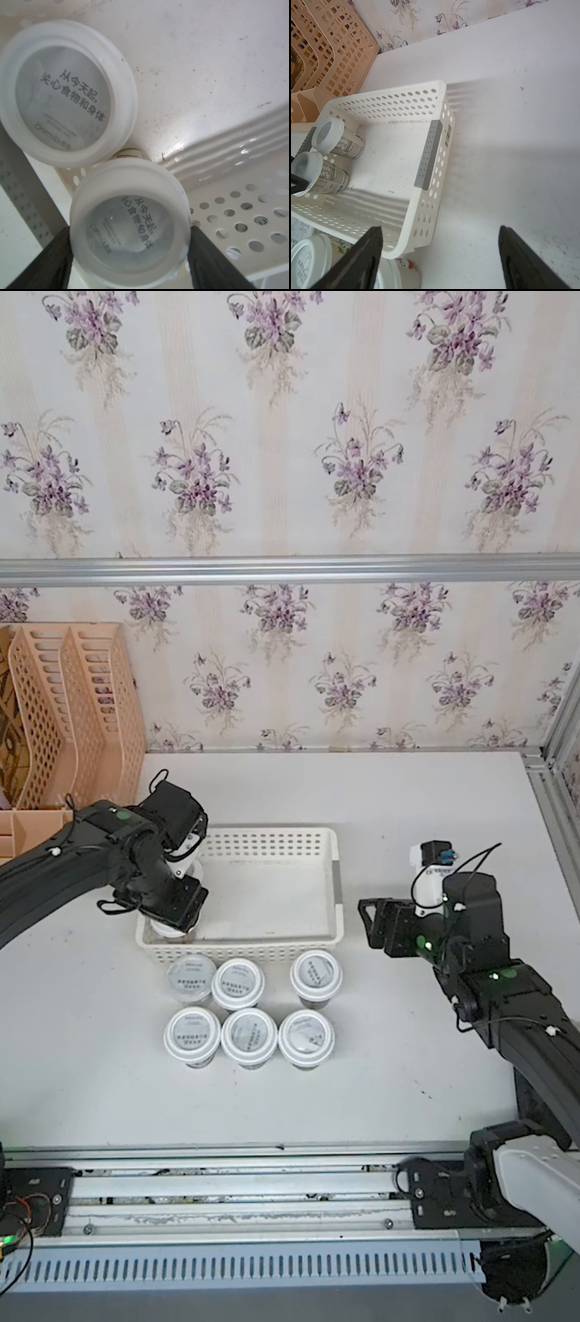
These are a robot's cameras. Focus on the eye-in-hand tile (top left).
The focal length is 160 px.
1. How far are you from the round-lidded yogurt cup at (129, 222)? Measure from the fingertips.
Approximately 14 millimetres
